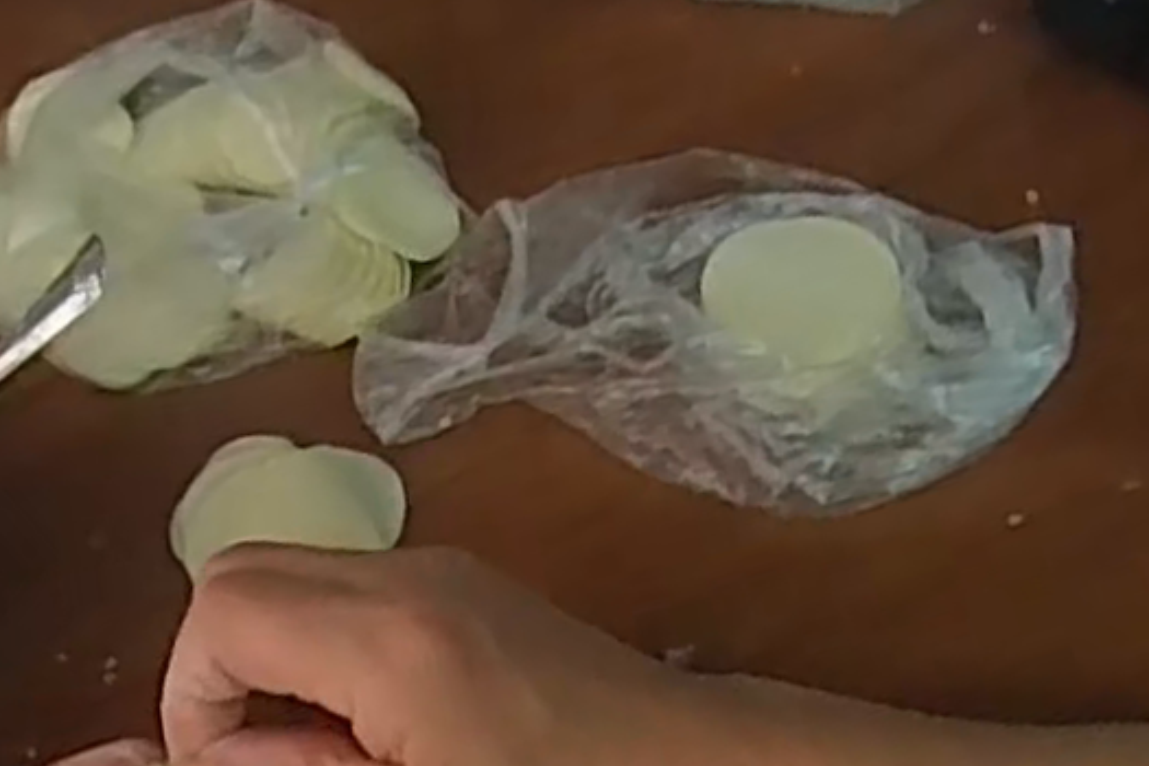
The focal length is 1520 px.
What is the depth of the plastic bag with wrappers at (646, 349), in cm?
46.2
